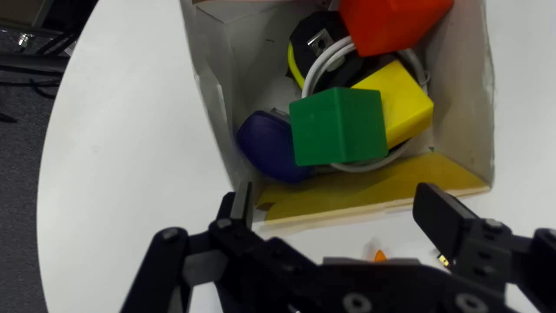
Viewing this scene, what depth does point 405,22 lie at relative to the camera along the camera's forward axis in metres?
0.199

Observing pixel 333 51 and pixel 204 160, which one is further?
pixel 204 160

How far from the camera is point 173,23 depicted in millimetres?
302

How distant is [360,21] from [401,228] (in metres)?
0.212

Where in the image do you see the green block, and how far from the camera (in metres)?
[339, 126], 0.194 metres

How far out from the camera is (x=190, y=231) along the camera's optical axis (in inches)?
14.02

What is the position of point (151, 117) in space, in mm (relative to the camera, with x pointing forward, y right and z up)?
(330, -135, 43)

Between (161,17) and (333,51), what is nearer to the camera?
(333,51)

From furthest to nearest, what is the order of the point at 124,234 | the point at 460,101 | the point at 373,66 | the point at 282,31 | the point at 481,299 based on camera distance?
the point at 124,234 → the point at 282,31 → the point at 373,66 → the point at 460,101 → the point at 481,299

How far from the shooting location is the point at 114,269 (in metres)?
0.390

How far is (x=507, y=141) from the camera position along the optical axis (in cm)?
27.9

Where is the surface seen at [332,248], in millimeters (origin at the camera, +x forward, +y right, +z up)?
(333, 66, -104)

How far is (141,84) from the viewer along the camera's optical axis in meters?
0.322

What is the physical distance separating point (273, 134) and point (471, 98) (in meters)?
0.143

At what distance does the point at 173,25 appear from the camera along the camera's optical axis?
30.2cm

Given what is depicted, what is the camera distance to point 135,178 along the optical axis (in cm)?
35.1

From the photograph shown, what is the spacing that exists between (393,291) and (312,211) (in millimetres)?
149

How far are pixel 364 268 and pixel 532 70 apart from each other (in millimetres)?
288
